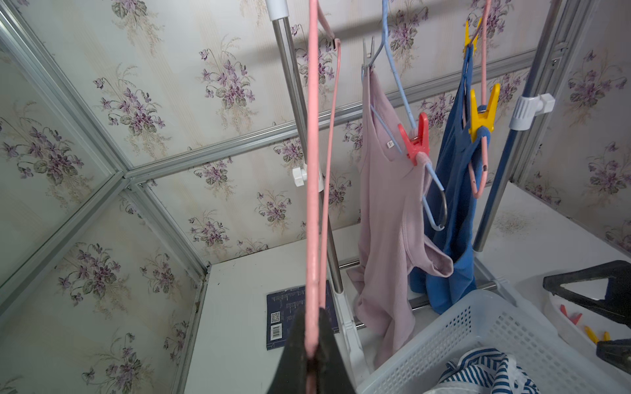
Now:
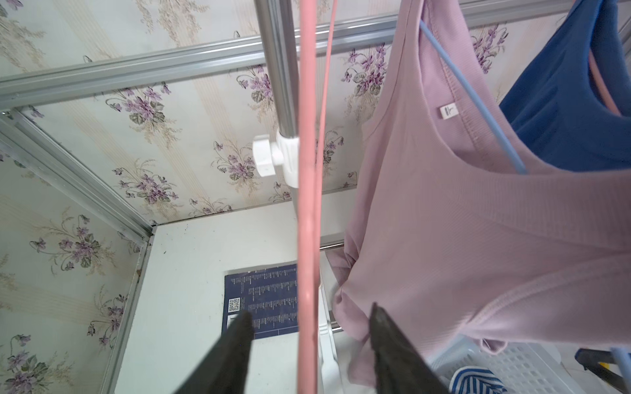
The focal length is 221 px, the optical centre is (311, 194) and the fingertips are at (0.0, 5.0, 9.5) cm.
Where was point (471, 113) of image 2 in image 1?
[399, 142]
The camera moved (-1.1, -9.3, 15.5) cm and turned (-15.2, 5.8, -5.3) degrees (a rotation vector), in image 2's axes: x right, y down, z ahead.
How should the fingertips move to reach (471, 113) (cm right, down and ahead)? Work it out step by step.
In image 1: (399, 142)
Lens distortion: small
Corrected for the turn = (399, 142) rotated by (15.2, -5.8, 5.3) degrees = (389, 86)
Disparity in x = 389 - 471 = -82 px
Pixels from centre = 389 - 311 = 78 px
Depth = (focal length × move right - pixels from centre × move ahead) / disparity = (221 × (-1.1) - 78 × 15.5) / (-82) = (-243.1 - 1209) / (-82) = -1452.1 / (-82) = 17.7 cm
Right of the camera ≈ 12.8 cm
Down from the camera ≈ -6.1 cm
Offset = (right, down, depth) - fingertips = (12.8, -6.1, 17.7) - (0.0, 5.0, 9.5) = (12.8, -11.1, 8.2) cm
Between the fingers? no
